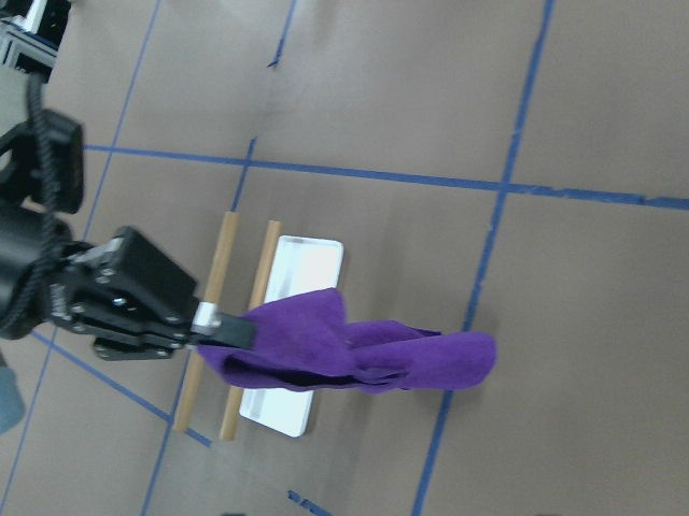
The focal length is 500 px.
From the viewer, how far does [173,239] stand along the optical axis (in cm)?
82.9

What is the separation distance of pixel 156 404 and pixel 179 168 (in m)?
0.39

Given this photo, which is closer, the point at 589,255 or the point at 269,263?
the point at 589,255

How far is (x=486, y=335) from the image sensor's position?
0.46 meters

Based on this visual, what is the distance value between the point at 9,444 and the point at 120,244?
3.316 ft

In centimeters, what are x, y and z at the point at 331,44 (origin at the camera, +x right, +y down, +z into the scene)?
(-2.1, -30.3, 71.1)

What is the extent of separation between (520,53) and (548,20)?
42 mm

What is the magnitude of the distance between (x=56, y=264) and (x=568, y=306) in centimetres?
41.5

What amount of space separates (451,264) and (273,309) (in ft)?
0.83

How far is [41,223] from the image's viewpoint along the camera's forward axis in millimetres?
272

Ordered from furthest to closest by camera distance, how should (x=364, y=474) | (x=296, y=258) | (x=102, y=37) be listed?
(x=102, y=37)
(x=296, y=258)
(x=364, y=474)

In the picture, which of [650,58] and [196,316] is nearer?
[196,316]

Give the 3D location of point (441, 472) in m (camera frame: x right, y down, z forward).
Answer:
(0.096, 0.217, 0.499)

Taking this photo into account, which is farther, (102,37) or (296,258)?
(102,37)

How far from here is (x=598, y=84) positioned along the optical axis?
1.606 feet

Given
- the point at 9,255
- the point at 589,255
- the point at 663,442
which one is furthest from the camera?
the point at 589,255

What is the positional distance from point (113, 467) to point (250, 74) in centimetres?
67.0

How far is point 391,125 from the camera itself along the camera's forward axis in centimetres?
62.3

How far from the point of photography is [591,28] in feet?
1.66

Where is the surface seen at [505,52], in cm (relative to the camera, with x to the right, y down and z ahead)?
(17.8, -22.8, 55.4)

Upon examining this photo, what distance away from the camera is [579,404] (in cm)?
44.2

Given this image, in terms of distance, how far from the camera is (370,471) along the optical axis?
542 millimetres

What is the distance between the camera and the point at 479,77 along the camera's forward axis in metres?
0.56
